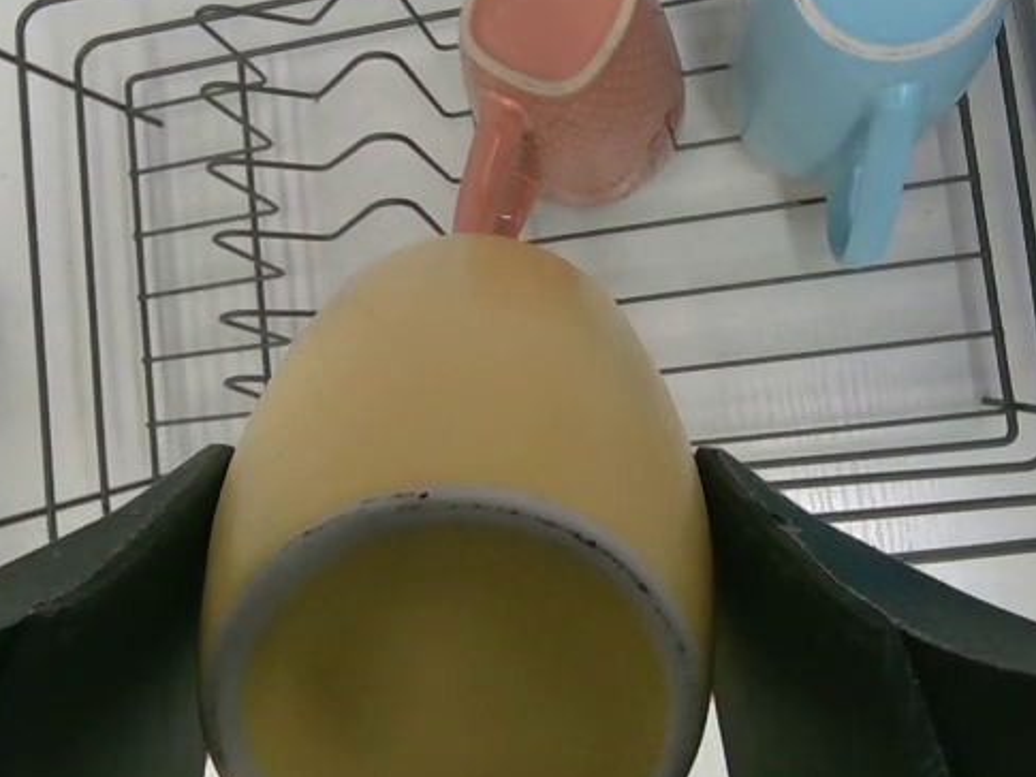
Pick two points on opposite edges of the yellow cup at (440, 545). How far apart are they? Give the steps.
True size ~ 6.1 cm
Opposite edges: (212, 545), (708, 545)
Apparent size = 708 - 212 = 496 px
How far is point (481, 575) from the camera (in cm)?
8.9
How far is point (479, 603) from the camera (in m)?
0.090
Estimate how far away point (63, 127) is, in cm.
43.4
